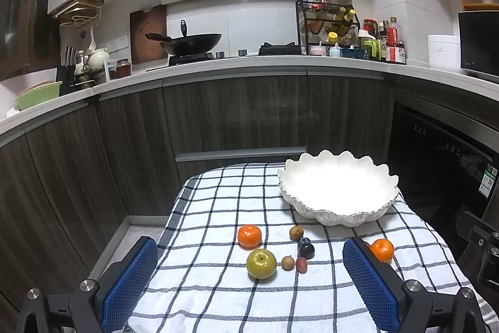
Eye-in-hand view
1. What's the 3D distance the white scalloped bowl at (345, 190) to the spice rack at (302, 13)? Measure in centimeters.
About 100.8 centimeters
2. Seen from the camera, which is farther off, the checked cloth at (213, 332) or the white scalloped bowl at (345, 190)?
The white scalloped bowl
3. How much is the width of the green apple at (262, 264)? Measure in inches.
About 1.7 inches
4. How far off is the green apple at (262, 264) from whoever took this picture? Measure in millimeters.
About 312 millimeters
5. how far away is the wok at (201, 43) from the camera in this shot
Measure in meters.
About 0.924 meters
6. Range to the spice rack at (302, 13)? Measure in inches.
About 38.0 inches
